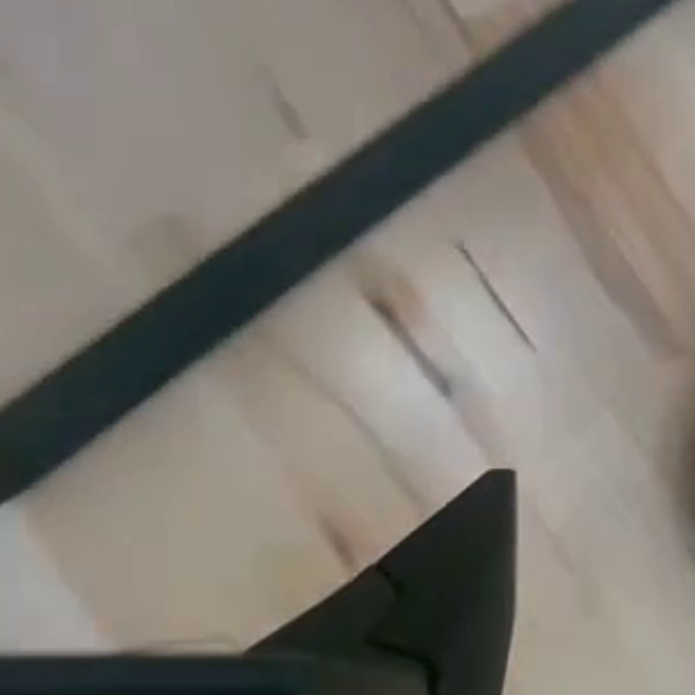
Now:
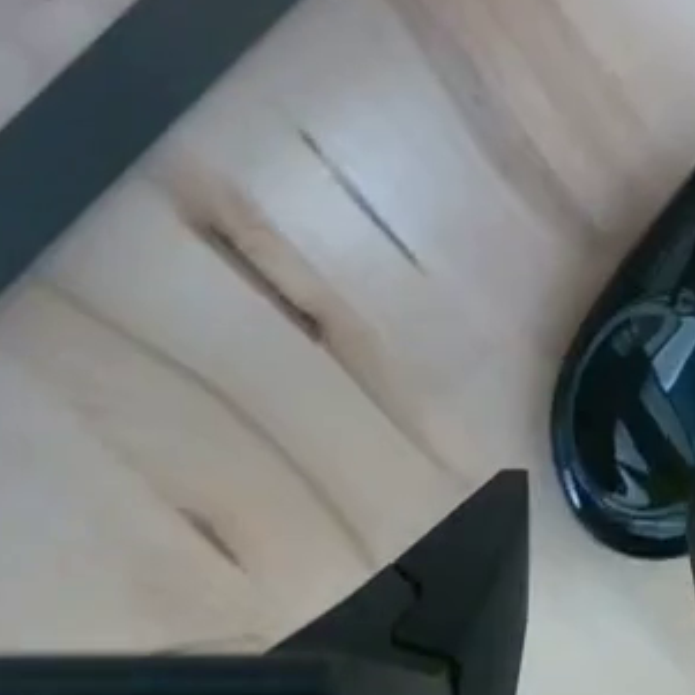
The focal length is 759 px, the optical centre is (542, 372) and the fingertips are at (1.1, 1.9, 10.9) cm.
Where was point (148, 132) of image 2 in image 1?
[349, 234]
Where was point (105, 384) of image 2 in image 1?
[286, 416]
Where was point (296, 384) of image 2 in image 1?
[426, 430]
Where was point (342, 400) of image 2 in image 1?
[461, 447]
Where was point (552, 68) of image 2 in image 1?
[654, 220]
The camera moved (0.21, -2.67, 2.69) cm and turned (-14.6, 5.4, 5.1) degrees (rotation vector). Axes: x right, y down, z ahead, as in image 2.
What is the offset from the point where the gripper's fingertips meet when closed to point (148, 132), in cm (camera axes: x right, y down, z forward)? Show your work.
Same point in image 1: (349, 234)
Lens distortion: small
Without the rotation = (349, 234) rotated by (14.6, -5.4, -5.1) degrees = (228, 36)
Shift in y = 36 - 132 = -96 px
Pixels from centre = 36 - 372 = -336 px
Depth = (focal length * move down - pixels from centre * move ahead) / shift = (759 * (-2.67) - (-336) * 2.69) / (-96) = (-2026.53 - (-903.84)) / (-96) = -1122.69 / (-96) = 11.7 cm
Right of the camera = (x - centre x) * depth / focal length = (148 - 542) * 11.7 / 759 = -6.1 cm
Down from the camera = (y - centre y) * depth / focal length = (132 - 372) * 11.7 / 759 = -3.7 cm
Offset = (right, down, depth) - fingertips = (-6.1, -3.7, 11.7) - (1.1, 1.9, 10.9) = (-7.2, -5.6, 0.8) cm
Between the fingers? no
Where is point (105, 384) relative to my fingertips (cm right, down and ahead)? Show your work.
Same point in image 1: (286, 416)
Lens distortion: small
Without the rotation = (286, 416) rotated by (14.6, -5.4, -5.1) degrees = (195, 246)
Shift in y = 246 - 384 = -138 px
Pixels from centre = 246 - 372 = -126 px
Depth = (focal length * move down - pixels from centre * move ahead) / shift = (759 * (-2.67) - (-126) * 2.69) / (-138) = (-2026.53 - (-338.94)) / (-138) = -1687.59 / (-138) = 12.2 cm
Right of the camera = (x - centre x) * depth / focal length = (105 - 542) * 12.2 / 759 = -7.0 cm
Down from the camera = (y - centre y) * depth / focal length = (384 - 372) * 12.2 / 759 = 0.2 cm
Offset = (right, down, depth) - fingertips = (-7.0, 0.2, 12.2) - (1.1, 1.9, 10.9) = (-8.1, -1.7, 1.3) cm
Between the fingers? no
